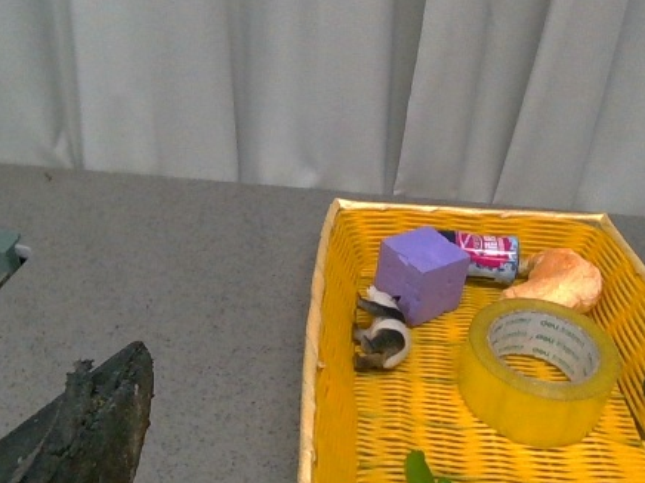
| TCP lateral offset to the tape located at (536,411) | right by 0.125 metres |
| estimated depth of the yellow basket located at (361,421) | 0.429 metres |
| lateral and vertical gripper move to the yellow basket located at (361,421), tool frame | right by 0.006 metres / down by 0.252 metres |
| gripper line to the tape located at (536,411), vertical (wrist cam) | down by 0.226 metres |
